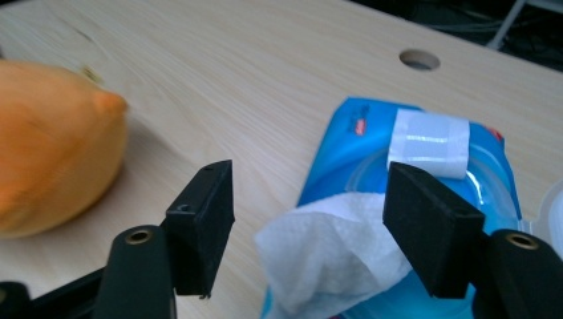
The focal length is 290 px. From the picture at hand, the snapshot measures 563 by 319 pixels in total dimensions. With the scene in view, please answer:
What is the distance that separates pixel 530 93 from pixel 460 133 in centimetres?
24.9

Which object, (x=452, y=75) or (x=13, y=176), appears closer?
(x=13, y=176)

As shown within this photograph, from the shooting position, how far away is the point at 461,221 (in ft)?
0.215

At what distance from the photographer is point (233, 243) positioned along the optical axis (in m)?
0.204

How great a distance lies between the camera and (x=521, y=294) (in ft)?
0.161

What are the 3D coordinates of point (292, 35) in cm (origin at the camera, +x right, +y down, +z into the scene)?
(1.6, -17.0, 39.5)

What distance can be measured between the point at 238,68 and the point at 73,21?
0.929 ft

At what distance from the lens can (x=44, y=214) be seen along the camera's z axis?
0.568 ft

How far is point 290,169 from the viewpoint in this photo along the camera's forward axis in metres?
0.247

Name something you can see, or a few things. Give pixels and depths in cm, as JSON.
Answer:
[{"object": "white adhesive label", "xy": [429, 141], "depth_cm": 15.5}]

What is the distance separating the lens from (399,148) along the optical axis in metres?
0.157

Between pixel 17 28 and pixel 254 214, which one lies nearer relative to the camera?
pixel 254 214

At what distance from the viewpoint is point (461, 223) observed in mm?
66

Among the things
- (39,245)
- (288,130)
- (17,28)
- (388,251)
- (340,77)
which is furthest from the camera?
(17,28)

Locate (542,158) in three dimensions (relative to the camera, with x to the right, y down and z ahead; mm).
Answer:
(231, 0, 254)

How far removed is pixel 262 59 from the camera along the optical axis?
0.357 meters

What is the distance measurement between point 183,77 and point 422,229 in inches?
12.43

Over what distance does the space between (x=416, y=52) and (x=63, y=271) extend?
0.422m
